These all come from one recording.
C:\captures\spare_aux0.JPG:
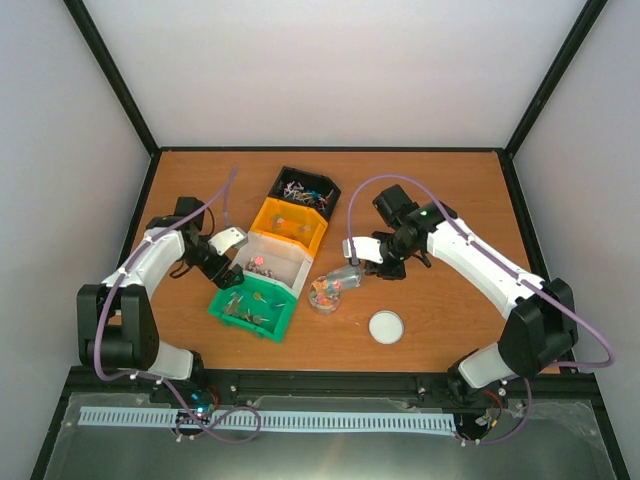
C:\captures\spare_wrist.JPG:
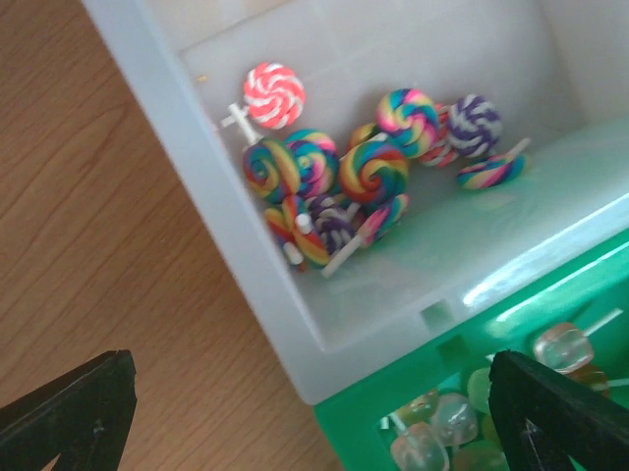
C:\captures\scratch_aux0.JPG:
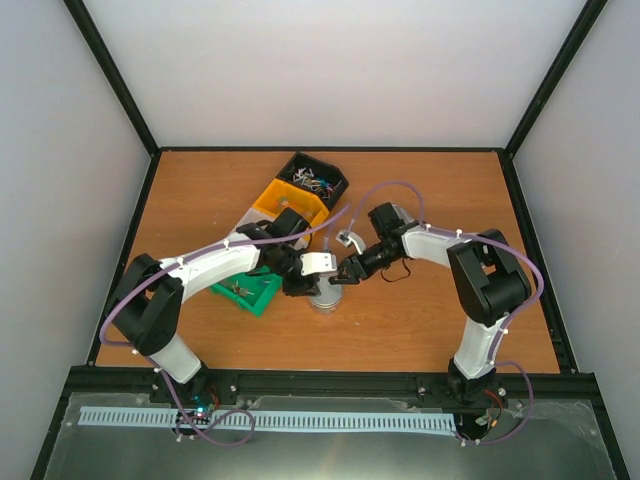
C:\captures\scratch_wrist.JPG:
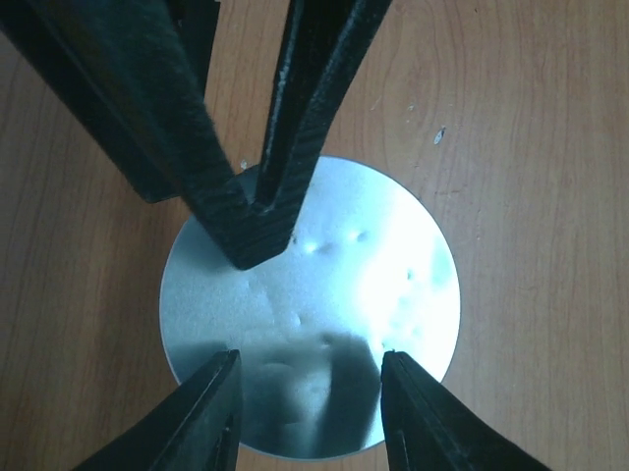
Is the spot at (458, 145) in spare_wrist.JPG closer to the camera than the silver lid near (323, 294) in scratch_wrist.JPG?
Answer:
No.
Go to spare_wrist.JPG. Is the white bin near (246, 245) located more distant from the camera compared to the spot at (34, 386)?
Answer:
No.
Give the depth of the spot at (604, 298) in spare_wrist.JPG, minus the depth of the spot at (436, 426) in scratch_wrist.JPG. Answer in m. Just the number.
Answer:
0.112
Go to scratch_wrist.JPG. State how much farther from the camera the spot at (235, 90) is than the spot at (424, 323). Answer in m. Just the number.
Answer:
0.072
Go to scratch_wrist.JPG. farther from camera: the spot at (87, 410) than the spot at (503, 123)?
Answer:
No.
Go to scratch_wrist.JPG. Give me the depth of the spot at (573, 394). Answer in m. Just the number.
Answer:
0.178
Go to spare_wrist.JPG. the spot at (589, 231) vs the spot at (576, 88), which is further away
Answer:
spot at (576, 88)
